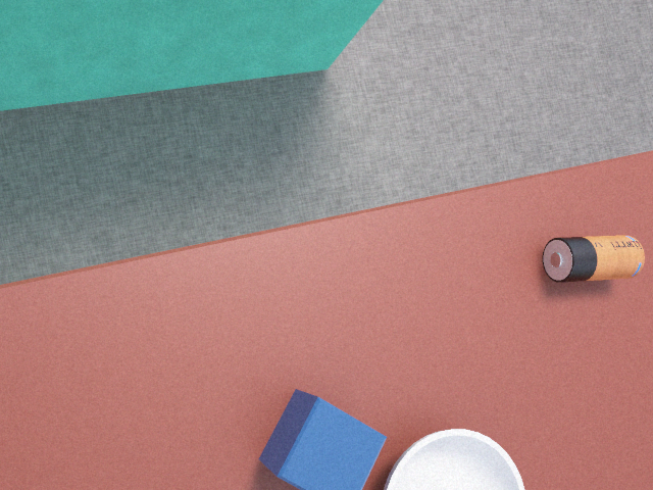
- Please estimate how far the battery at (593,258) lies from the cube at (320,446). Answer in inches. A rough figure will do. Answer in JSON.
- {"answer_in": 8}
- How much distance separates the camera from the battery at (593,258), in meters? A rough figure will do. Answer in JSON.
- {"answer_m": 0.35}
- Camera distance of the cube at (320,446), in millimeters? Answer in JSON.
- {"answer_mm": 267}
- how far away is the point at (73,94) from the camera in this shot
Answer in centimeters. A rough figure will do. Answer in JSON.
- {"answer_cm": 94}
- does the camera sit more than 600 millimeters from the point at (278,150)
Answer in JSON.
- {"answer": true}
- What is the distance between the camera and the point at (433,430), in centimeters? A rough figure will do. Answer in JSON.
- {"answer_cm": 33}
